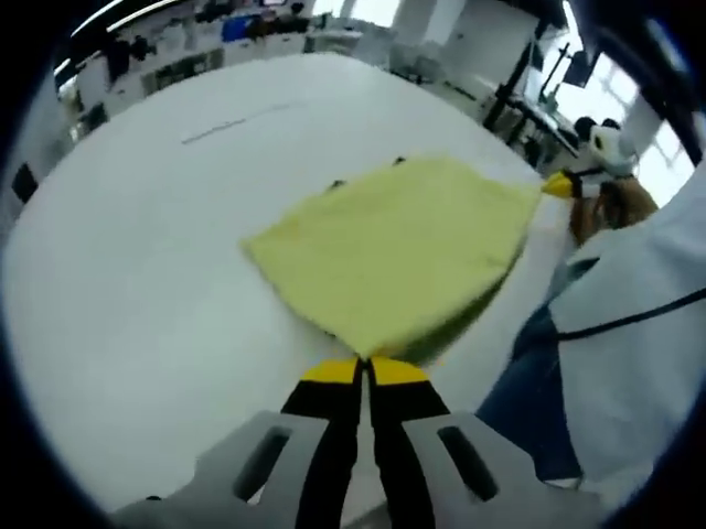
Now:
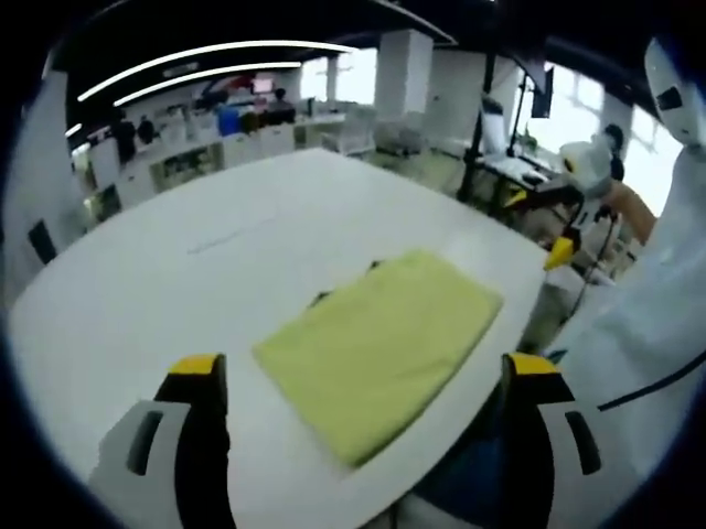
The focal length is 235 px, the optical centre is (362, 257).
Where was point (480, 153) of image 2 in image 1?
[514, 93]
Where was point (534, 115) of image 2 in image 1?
[566, 80]
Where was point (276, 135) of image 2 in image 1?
[285, 41]
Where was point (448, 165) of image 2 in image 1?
[464, 100]
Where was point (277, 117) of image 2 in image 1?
[288, 26]
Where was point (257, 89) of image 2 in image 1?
[267, 2]
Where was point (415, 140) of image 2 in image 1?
[433, 69]
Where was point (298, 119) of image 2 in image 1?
[310, 30]
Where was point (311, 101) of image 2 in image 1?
[326, 16]
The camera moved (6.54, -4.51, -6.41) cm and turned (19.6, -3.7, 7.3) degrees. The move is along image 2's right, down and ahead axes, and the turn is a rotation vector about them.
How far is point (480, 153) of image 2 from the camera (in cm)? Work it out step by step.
Match in image 1: (514, 93)
Lens distortion: too large to triangulate
Depth by eye: about 77.2 cm
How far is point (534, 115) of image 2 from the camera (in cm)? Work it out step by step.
Match in image 1: (566, 80)
Lens distortion: too large to triangulate
Depth by eye: about 112.8 cm
